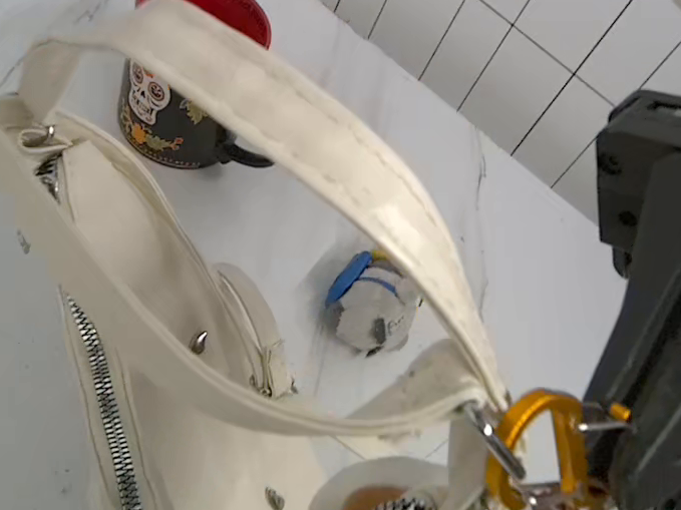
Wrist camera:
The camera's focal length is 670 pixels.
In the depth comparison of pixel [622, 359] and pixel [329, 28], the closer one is pixel [622, 359].
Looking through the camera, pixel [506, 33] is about 698 mm away.
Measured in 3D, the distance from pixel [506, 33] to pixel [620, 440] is 621 mm.
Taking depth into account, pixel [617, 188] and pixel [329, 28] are 581 mm apart.
